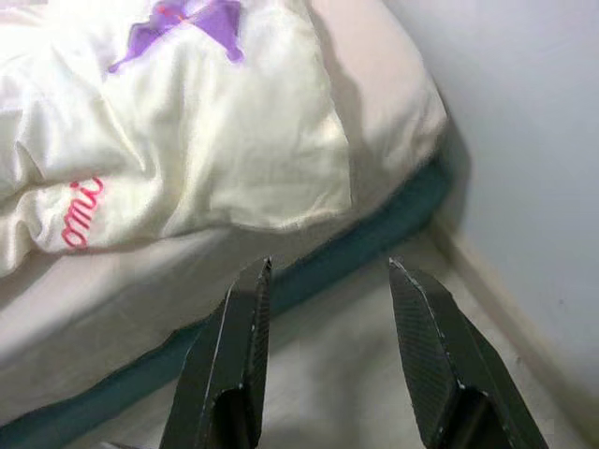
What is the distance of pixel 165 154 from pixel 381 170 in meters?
0.22

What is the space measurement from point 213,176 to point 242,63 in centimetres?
9.6

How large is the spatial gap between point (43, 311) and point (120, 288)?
7.3cm

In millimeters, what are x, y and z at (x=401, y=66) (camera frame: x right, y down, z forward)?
(105, -159, 391)

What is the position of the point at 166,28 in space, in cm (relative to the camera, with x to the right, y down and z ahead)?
(-11.7, -16.9, 33.3)

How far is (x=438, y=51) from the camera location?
17.83 inches

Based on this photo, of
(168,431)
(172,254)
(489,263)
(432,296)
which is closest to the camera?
(168,431)

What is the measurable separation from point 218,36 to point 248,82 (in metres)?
0.05

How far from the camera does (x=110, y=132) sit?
1.080 feet

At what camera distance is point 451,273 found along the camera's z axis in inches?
27.29

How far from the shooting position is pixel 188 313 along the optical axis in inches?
17.79

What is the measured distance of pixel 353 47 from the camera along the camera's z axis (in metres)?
0.40

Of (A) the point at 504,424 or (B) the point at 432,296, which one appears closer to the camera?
(A) the point at 504,424

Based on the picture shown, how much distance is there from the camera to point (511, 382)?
7.0 centimetres

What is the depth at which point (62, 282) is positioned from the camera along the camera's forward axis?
36.0cm

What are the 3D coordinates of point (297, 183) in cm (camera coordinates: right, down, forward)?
(-0.2, -3.2, 33.5)

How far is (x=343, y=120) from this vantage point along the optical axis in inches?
14.20

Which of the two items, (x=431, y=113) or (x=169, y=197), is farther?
(x=431, y=113)

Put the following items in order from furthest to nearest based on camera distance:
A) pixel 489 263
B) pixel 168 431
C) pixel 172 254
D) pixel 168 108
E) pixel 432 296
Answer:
1. pixel 489 263
2. pixel 172 254
3. pixel 168 108
4. pixel 432 296
5. pixel 168 431

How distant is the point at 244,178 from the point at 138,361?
322 mm

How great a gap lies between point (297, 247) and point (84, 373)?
0.29 metres

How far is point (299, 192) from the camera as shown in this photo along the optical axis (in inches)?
13.33

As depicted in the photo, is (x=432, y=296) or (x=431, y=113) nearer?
(x=432, y=296)
